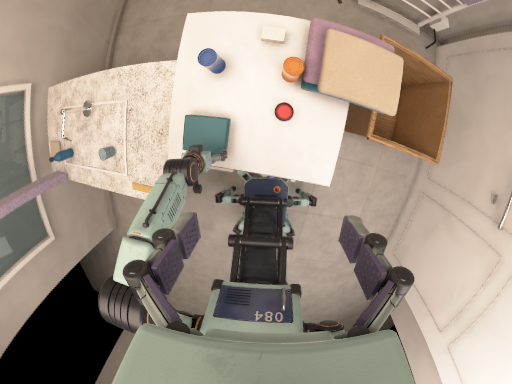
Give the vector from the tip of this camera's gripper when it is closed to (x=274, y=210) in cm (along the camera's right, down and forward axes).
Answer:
(10.6, 9.0, 106.4)

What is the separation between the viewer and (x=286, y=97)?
1.996 ft

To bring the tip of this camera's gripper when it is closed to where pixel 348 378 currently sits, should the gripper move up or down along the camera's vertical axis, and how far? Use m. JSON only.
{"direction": "down", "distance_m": 0.018}

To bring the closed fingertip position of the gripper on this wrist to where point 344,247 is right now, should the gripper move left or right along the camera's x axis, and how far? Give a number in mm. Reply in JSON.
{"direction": "right", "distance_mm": 53}

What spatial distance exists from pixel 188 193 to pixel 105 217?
1249mm

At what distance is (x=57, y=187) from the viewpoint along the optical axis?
1081mm

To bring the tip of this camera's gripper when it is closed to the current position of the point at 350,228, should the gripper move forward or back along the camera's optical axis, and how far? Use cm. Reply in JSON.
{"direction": "back", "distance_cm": 2.1}

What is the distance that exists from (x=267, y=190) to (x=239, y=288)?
0.861 metres

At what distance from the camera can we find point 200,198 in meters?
1.745

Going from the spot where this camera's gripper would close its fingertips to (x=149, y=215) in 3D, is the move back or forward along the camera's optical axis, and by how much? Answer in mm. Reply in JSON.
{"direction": "forward", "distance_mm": 156}

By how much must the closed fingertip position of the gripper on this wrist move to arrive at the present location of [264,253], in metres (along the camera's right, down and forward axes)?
(0.026, 0.240, 0.668)

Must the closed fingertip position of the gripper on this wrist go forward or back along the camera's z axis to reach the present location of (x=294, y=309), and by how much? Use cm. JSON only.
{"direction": "forward", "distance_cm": 34.0}

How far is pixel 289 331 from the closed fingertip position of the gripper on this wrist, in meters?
0.442

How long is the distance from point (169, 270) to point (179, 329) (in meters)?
0.056

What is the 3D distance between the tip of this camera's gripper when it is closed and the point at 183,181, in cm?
32.0

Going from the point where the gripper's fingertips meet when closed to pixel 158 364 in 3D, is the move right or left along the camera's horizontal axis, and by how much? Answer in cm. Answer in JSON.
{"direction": "left", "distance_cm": 3.4}

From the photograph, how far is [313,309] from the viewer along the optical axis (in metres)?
2.276

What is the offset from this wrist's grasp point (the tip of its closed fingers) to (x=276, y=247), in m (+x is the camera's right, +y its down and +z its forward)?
(0.070, 0.192, 0.597)

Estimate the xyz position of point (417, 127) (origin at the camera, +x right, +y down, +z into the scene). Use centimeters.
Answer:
(117.1, -46.8, 99.9)

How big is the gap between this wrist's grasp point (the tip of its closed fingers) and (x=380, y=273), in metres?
0.081
